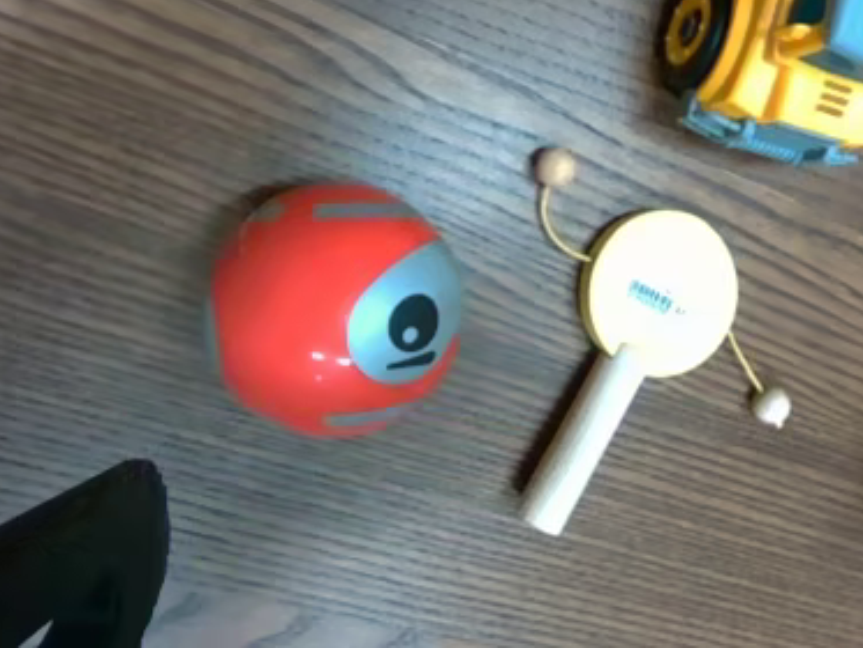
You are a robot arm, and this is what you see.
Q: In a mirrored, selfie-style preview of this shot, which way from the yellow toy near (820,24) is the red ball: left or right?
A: Right
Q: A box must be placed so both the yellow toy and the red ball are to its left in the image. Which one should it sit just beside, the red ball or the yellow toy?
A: The yellow toy
